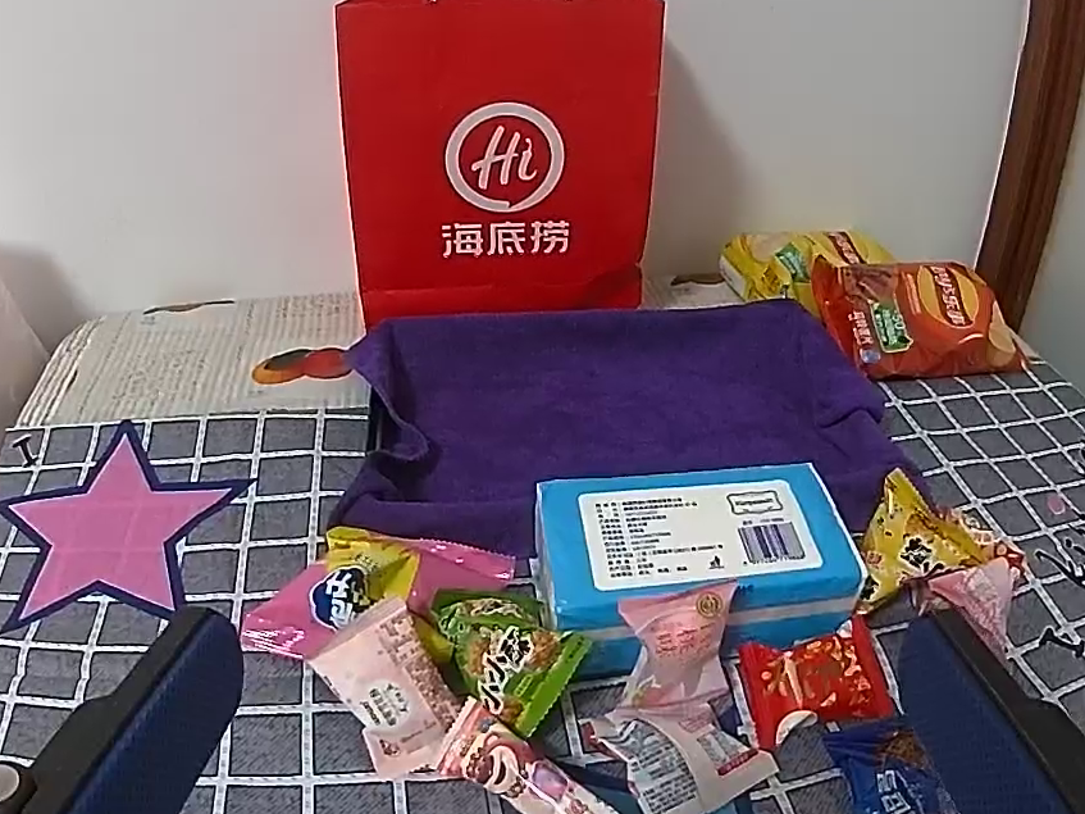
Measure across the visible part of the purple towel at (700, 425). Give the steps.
Physical span ≈ 33.3 cm
Opposite edges: (378, 440), (880, 418)
Span in the image = √((880 - 378)² + (440 - 418)²) = 502 px
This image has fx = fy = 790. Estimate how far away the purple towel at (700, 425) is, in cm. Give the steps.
Depth = focal length × physical span / span in the image = 790 × 33.3 / 502 = 52.4 cm
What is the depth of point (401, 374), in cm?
55.6
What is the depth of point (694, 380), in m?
0.588
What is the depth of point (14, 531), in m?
0.414
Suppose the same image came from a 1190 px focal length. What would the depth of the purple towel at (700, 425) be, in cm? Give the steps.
Depth = focal length × physical span / span in the image = 1190 × 33.3 / 502 = 78.9 cm
